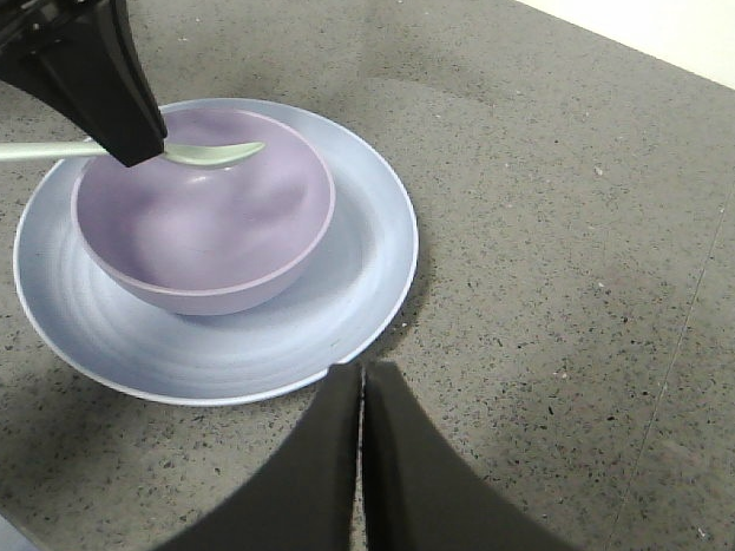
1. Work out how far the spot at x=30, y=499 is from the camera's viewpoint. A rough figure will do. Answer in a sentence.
The spot at x=30, y=499 sits about 267 mm away.
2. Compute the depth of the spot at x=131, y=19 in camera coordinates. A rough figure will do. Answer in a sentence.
I'd estimate 495 mm.
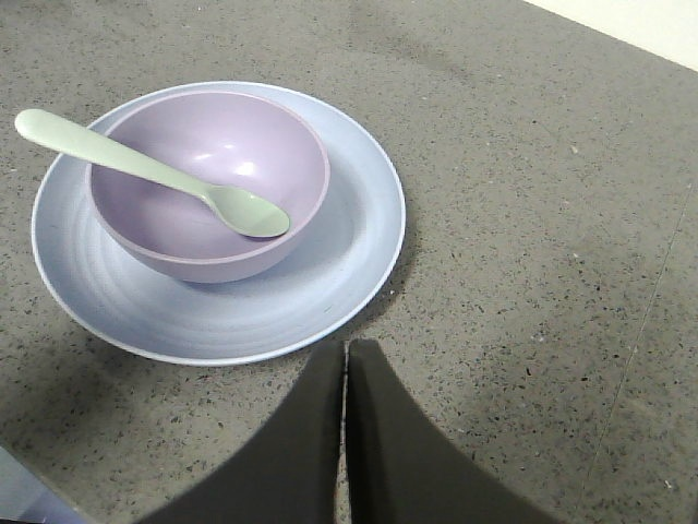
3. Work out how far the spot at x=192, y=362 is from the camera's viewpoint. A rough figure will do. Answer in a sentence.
The spot at x=192, y=362 sits about 278 mm away.
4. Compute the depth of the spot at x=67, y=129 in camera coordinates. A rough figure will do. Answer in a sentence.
I'd estimate 293 mm.
